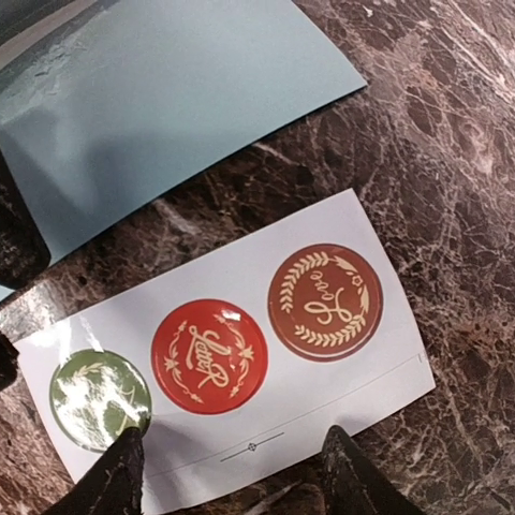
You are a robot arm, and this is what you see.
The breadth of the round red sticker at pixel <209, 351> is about 32 mm.
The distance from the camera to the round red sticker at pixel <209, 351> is 99 mm.
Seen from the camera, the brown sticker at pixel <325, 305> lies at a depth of 101 mm.
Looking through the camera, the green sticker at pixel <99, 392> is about 98 mm away.
